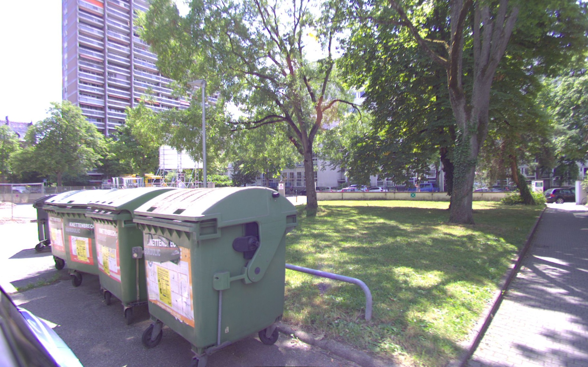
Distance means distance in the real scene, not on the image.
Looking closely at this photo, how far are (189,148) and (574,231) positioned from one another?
14953mm

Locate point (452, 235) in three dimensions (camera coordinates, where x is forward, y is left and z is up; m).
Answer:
(7.56, -4.04, -1.27)

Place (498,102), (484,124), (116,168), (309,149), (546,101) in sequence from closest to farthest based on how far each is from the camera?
(484,124), (498,102), (309,149), (546,101), (116,168)

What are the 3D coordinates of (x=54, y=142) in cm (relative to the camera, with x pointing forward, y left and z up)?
(3892, 2998, 495)

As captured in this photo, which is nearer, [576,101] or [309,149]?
[309,149]

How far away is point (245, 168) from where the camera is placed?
51225 mm

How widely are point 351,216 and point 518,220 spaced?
595 cm

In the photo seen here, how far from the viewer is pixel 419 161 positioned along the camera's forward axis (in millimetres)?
15613

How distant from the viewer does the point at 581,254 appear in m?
6.49

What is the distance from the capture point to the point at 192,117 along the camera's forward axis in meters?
13.0

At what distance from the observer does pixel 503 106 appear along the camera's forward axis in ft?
38.6

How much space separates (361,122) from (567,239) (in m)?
14.9

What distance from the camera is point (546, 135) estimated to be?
54.4 ft

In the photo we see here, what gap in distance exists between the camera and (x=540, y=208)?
16.9m

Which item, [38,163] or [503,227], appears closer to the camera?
[503,227]

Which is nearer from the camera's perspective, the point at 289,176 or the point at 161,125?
the point at 161,125

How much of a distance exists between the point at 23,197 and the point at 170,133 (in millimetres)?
37292

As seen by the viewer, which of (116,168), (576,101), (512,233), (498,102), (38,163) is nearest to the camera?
(512,233)

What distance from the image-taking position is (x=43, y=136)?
39.5 meters

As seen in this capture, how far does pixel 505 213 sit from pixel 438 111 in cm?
578

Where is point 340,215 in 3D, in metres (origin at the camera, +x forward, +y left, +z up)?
(13.23, -2.22, -1.37)

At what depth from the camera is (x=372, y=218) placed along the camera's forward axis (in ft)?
39.3

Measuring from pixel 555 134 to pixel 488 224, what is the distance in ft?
46.8
